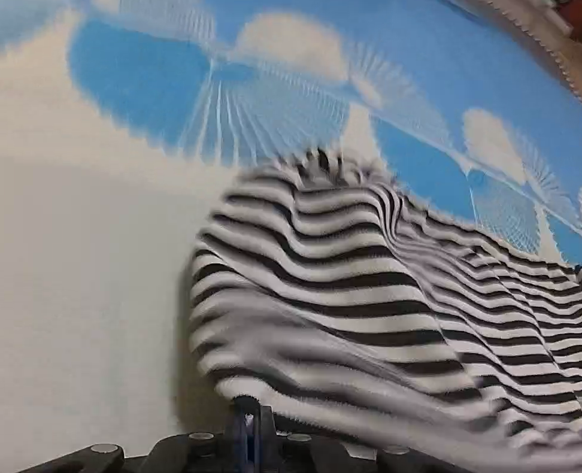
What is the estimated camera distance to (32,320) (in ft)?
0.69

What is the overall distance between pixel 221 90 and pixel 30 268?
8.84 inches

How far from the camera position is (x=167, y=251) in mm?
268

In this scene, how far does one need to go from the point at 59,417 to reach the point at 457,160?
1.540ft

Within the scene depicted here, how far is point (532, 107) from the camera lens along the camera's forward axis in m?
0.78

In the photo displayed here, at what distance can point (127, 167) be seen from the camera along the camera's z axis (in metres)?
0.29

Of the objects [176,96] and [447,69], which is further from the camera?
[447,69]

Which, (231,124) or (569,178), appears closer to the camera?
(231,124)

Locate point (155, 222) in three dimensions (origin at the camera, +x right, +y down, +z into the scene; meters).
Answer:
(-0.085, -0.010, 0.276)

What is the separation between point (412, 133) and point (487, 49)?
1.818 ft

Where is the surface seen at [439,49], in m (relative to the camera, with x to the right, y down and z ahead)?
(0.251, -0.321, 0.681)

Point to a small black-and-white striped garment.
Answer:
[384,303]

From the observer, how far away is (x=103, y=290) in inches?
9.34

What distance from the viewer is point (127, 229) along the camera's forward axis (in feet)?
0.87

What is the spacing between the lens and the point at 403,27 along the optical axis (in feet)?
2.16

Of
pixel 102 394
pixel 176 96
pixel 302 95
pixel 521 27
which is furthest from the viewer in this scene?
pixel 521 27

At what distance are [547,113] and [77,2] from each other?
879 mm

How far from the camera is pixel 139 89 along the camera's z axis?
33.3 cm
